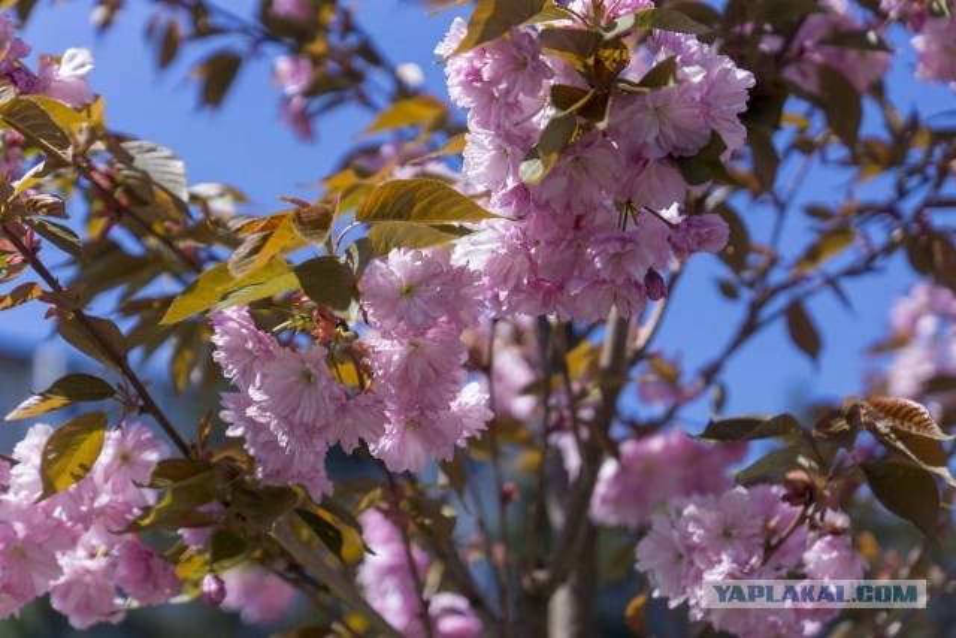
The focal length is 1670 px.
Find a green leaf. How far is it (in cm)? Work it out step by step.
Location: (418, 203)
Edge pixels: (362, 202), (496, 215)
Apparent size = √((496 - 362)² + (215 - 202)²) = 135 px
Actual size ≈ 6.7 cm
Distance from the camera = focal length · actual size / apparent size = 1670 · 6.7 / 135 = 82.9 cm
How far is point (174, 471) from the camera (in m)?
0.92
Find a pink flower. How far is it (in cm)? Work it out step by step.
Location: (298, 389)
Edge pixels: (251, 387), (344, 395)
Apparent size = √((344 - 251)² + (395 - 387)²) = 93 px
Actual size ≈ 4.6 cm
Distance from the camera = focal length · actual size / apparent size = 1670 · 4.6 / 93 = 82.6 cm
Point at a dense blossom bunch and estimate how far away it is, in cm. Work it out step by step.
Location: (589, 175)
Edge pixels: (514, 313), (660, 35)
Apparent size = √((660 - 514)² + (313 - 35)²) = 314 px
Actual size ≈ 15.5 cm
Distance from the camera = focal length · actual size / apparent size = 1670 · 15.5 / 314 = 82.4 cm
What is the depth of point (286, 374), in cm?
83.4
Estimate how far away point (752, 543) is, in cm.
101.7
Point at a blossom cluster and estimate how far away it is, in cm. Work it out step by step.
Location: (423, 354)
Edge pixels: (417, 251), (423, 466)
Apparent size = √((423 - 417)² + (466 - 251)²) = 215 px
Actual size ≈ 10.9 cm
Distance from the camera = focal length · actual size / apparent size = 1670 · 10.9 / 215 = 84.7 cm
